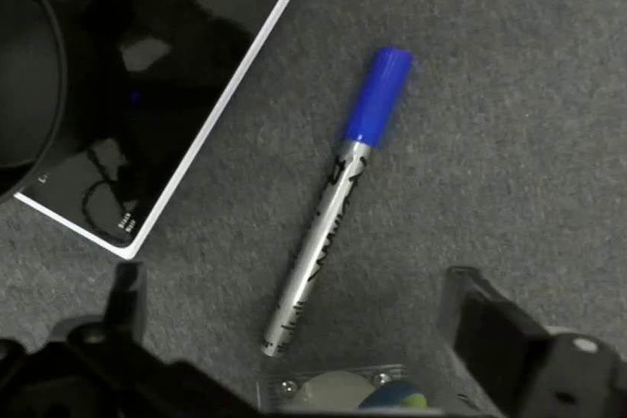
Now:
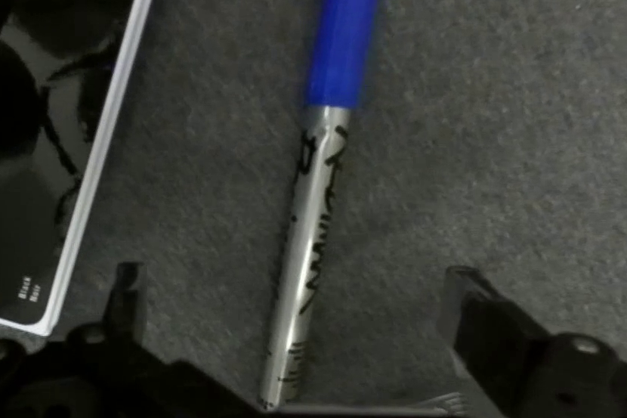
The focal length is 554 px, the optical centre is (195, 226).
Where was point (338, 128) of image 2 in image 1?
[361, 158]
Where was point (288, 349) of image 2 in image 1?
[293, 305]
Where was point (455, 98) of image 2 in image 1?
[439, 157]
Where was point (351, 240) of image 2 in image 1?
[350, 240]
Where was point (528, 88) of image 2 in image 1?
[487, 161]
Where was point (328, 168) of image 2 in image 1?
[350, 183]
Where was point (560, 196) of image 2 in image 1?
[494, 239]
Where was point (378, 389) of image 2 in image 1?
[345, 354]
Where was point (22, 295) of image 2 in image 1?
[121, 225]
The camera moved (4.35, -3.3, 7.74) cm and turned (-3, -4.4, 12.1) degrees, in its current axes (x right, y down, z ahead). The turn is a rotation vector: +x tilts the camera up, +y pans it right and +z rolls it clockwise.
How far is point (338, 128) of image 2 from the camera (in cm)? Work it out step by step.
In image 1: (361, 158)
Lens distortion: small
Corrected for the turn = (361, 158) rotated by (3, 4.4, -12.1) degrees = (388, 87)
Disparity in x = 388 − 338 = 50 px
Pixels from centre = 388 − 195 = 193 px
Depth = (focal length × move right − pixels from centre × move ahead) ÷ disparity = (554 × 4.35 − 193 × 7.74) ÷ 50 = (2409.9 − 1493.82) ÷ 50 = 916.08 ÷ 50 = 18.3 cm
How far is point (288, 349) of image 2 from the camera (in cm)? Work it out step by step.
In image 1: (293, 305)
Lens distortion: small
Corrected for the turn = (293, 305) rotated by (3, 4.4, -12.1) degrees = (348, 250)
Disparity in y = 250 − 349 = -99 px
Pixels from centre = 250 − 226 = 24 px
Depth = (focal length × move down − pixels from centre × move ahead) ÷ disparity = (554 × (-3.3) − 24 × 7.74) ÷ (-99) = (-1828.2 − 185.76) ÷ (-99) = -2013.96 ÷ (-99) = 20.3 cm
